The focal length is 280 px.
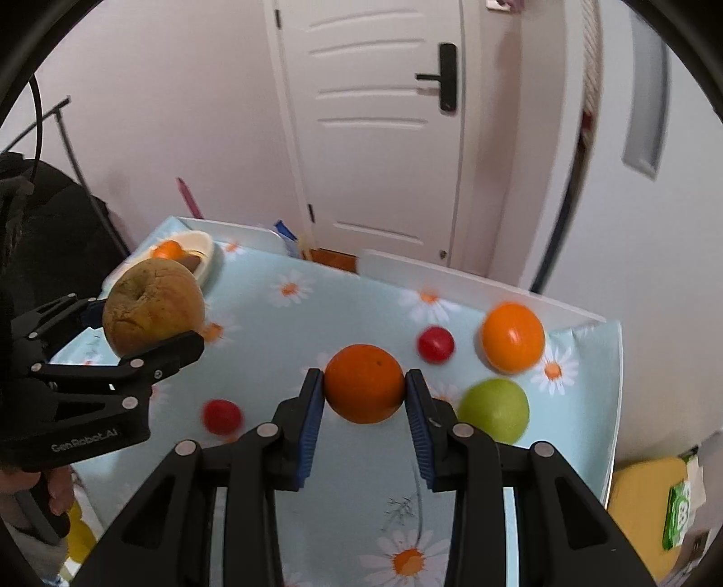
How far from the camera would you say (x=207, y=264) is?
1.001 feet

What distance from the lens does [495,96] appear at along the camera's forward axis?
649 mm

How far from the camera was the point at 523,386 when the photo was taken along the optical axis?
0.203 m

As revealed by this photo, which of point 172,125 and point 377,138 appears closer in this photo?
point 172,125

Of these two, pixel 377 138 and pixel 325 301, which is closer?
pixel 325 301

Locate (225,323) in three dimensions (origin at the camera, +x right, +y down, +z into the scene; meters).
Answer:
(-0.151, 0.017, 0.280)

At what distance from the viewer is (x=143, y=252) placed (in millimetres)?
354

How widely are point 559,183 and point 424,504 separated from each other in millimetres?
296

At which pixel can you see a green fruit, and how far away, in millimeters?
(494, 409), 151 millimeters

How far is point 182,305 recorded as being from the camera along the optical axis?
0.429 ft

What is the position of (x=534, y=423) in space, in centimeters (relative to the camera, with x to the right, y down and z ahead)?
(13.9, 9.4, 17.9)

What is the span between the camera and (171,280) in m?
0.128

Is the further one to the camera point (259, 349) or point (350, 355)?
point (259, 349)

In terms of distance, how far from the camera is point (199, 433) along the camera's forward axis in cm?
19.3

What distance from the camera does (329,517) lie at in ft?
0.491

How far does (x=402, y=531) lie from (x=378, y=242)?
1.344 meters

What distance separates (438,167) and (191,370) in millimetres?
1059

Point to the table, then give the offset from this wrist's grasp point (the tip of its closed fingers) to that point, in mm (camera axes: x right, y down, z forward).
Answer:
(344, 479), offset (-14, 85, 41)

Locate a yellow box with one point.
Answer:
(651,492)

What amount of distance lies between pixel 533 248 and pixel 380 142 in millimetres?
955
